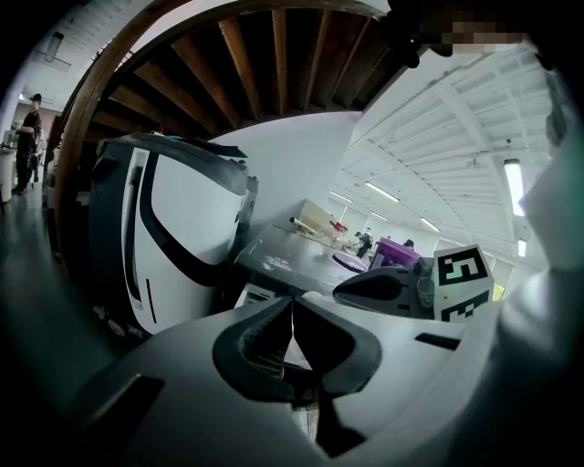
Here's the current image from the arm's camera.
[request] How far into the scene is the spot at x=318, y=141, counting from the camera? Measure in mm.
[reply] ~1481 millimeters
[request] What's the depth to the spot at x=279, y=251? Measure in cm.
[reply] ~41.2 centimeters
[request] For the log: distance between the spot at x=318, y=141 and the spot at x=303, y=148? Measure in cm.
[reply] ~20.3 centimeters
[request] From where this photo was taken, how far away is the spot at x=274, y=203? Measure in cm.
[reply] ~162.4 centimeters
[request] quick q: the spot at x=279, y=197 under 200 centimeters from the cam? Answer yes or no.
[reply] yes
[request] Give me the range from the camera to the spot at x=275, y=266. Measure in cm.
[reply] ~30.4 centimeters
